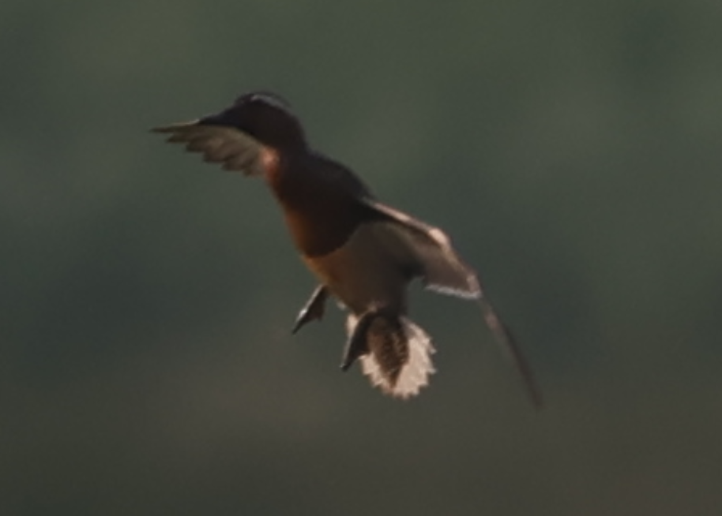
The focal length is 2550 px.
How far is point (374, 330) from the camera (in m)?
2.301
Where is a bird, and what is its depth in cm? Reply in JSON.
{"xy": [347, 242], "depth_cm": 221.5}
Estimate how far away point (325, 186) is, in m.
2.188
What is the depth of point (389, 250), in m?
2.268
